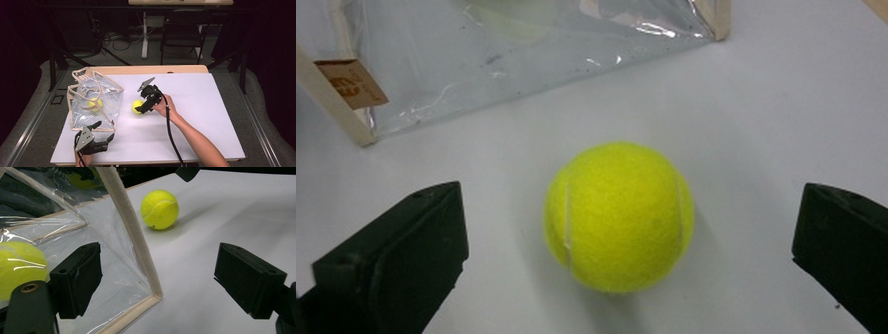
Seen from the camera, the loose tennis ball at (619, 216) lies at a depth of 12.3 centimetres.
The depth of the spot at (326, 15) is 24.5 centimetres.
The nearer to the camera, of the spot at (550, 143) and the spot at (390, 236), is the spot at (390, 236).
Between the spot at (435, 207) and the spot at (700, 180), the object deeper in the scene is the spot at (700, 180).
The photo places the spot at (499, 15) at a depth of 24.7 centimetres.
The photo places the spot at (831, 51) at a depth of 23.6 centimetres.
